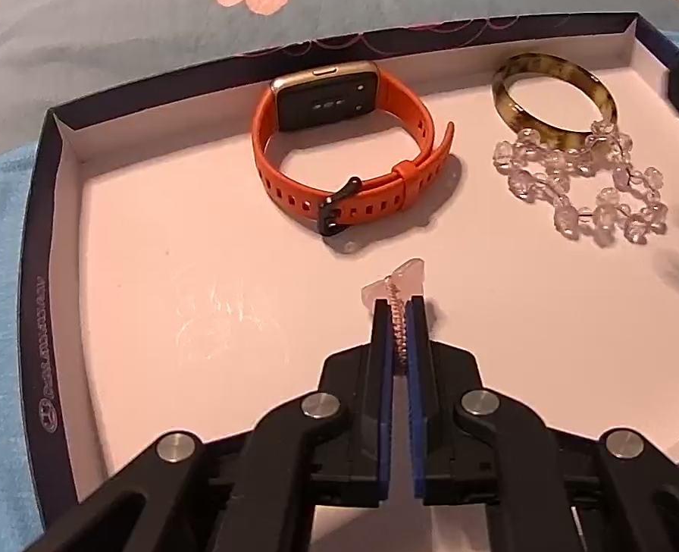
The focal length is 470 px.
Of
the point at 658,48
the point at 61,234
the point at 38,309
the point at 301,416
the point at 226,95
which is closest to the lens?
the point at 301,416

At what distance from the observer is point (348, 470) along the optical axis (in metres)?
0.074

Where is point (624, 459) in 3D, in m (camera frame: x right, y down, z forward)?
(0.044, 0.032, 0.062)

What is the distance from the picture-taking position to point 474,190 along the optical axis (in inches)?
6.55

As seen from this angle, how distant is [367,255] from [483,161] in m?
0.064

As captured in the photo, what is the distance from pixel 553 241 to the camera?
0.156 m

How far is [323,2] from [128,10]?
16.5 centimetres

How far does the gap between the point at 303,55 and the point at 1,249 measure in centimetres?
14.5

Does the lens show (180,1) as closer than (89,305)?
No

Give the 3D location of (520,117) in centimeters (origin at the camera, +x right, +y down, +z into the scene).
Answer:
(7.5, -6.4, 17.5)

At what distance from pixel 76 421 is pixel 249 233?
0.280ft

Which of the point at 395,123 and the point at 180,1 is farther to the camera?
the point at 180,1

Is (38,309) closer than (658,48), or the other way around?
(38,309)

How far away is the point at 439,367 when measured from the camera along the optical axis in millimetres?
95

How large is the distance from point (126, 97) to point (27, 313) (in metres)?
0.090

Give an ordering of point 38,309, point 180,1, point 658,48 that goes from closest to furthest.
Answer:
point 38,309 < point 658,48 < point 180,1

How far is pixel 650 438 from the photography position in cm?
12.0

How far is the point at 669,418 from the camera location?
12.3 centimetres

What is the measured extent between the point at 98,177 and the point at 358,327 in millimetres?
119

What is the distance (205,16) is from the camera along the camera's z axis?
31.5cm

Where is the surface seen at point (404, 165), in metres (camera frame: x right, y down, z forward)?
(0.021, -0.035, 0.147)

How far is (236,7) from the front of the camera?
32.1 cm

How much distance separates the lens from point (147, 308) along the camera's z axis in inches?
5.67
